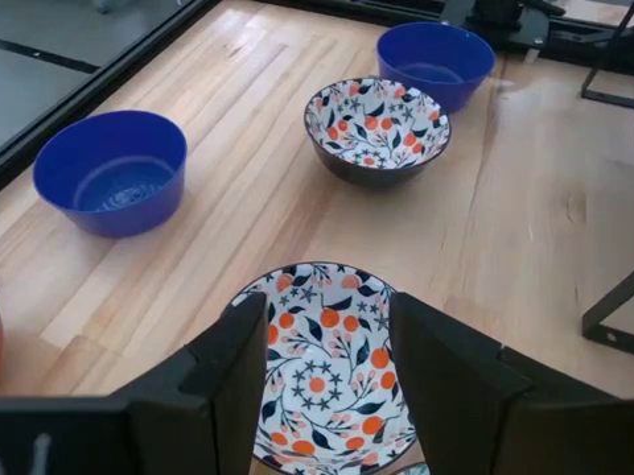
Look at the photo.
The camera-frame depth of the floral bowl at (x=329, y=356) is 27.3 cm.
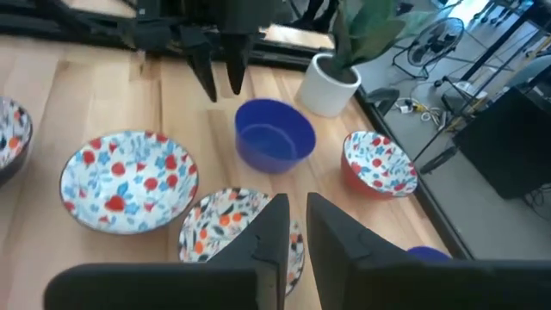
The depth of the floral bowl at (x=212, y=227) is 29.7 cm.
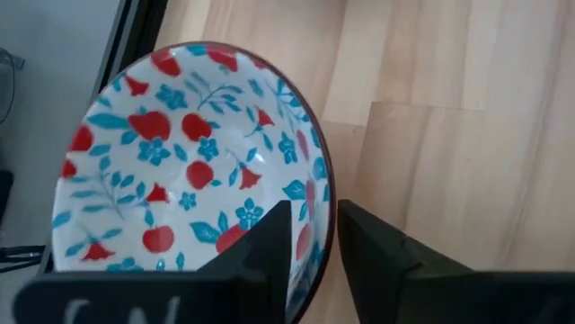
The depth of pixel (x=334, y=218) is 7.7 cm.
